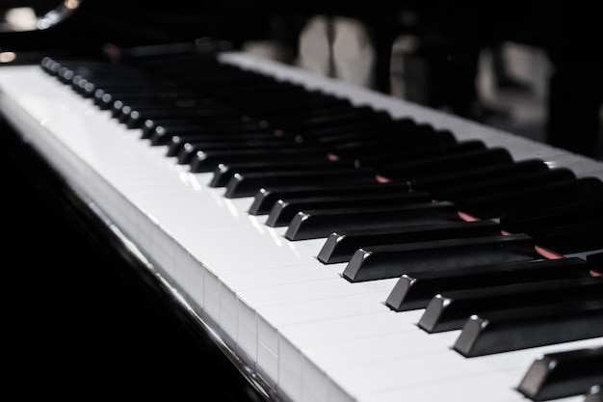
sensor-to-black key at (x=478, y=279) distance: 551 mm.
